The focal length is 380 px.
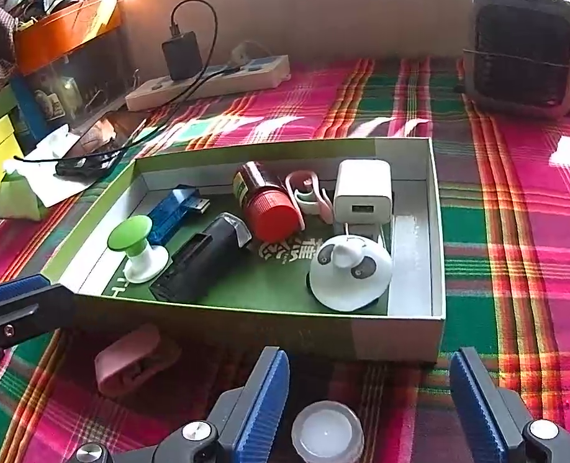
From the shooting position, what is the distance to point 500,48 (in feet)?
0.96

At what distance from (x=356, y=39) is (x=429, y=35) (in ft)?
0.36

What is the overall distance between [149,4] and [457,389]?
0.76 m

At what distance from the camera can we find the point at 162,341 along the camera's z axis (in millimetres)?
184

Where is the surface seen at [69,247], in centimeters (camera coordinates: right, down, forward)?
(-15.7, 0.8, 24.4)

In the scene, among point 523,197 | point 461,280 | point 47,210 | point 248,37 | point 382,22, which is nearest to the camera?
point 461,280

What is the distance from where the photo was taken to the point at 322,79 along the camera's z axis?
47.5 cm

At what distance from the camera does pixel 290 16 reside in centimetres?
53.3

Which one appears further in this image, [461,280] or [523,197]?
[523,197]

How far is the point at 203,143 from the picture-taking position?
37.7 cm

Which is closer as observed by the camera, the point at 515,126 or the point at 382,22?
the point at 515,126

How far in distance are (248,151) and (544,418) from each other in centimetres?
25.4

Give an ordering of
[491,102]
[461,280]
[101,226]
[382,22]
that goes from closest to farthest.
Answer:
[461,280], [101,226], [491,102], [382,22]

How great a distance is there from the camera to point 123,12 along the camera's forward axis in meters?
0.61

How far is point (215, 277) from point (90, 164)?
265 mm

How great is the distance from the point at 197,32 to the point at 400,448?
67.4 centimetres

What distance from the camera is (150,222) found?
0.781 ft

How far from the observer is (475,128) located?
31.3 cm

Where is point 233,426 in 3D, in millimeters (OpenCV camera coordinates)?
(-14, 44, 80)

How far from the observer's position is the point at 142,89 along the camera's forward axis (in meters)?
0.56

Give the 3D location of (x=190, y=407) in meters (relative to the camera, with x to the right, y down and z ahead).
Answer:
(-0.050, 0.084, 0.170)

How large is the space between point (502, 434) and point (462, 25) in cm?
54.9

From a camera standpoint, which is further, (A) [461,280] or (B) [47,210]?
(B) [47,210]
